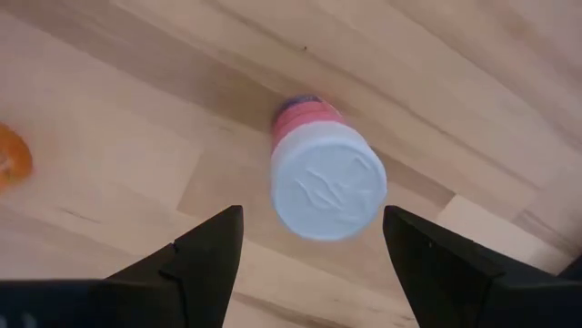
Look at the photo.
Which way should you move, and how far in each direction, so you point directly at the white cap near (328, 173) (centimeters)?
0.2 right, 2.1 up
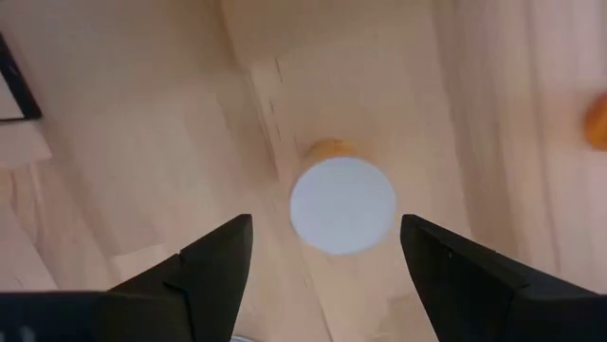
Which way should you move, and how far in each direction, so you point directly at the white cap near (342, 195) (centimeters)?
0.7 right, 0.1 up
